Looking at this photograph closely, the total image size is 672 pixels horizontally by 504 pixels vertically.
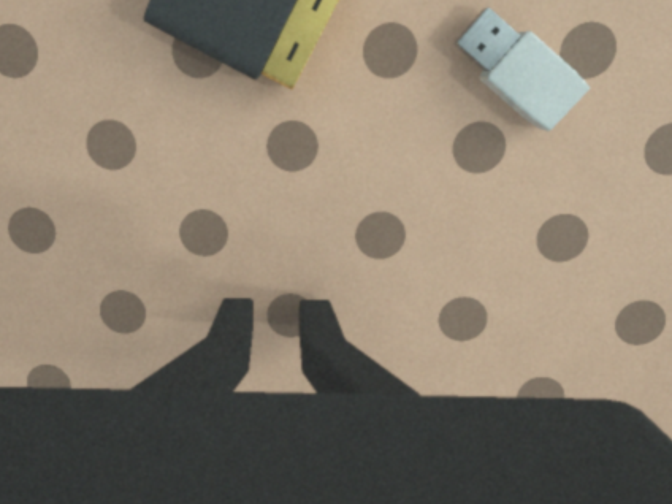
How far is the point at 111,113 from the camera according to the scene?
15.7 cm

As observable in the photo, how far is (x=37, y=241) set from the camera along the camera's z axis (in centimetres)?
16.8

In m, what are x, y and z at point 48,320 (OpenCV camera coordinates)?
(-0.095, 0.023, 0.177)

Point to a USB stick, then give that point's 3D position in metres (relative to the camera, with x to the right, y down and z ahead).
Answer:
[522, 70], at (0.049, -0.049, 0.154)

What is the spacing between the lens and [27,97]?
0.154 meters

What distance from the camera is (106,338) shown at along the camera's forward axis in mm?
180

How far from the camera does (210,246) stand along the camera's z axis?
0.173 m

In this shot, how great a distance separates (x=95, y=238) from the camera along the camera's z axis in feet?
0.555

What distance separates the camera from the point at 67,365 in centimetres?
18.3

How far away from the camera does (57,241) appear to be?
16.9 centimetres
